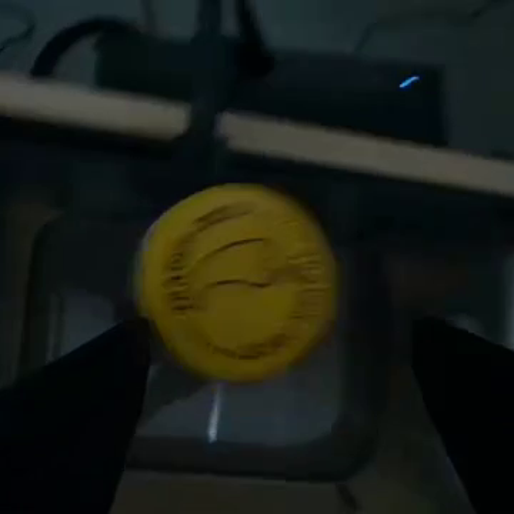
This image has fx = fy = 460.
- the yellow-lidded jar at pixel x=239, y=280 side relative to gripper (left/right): Left.
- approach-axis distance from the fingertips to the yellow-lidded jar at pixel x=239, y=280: 1.3 cm.
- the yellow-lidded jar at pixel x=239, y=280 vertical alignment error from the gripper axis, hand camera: 1.0 cm up.
